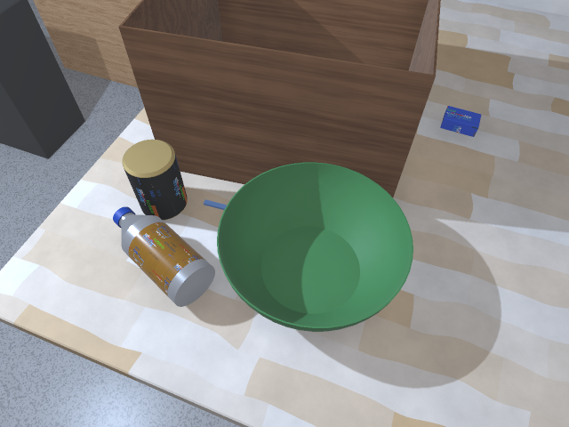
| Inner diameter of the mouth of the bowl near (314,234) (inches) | 9.8 inches |
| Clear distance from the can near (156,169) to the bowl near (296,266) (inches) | 3.8 inches |
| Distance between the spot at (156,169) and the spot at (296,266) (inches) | 9.5 inches |
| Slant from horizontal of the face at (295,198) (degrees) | 54° |
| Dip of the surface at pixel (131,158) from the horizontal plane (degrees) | 0° |
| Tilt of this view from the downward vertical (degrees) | 36° |
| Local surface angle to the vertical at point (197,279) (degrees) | 0° |
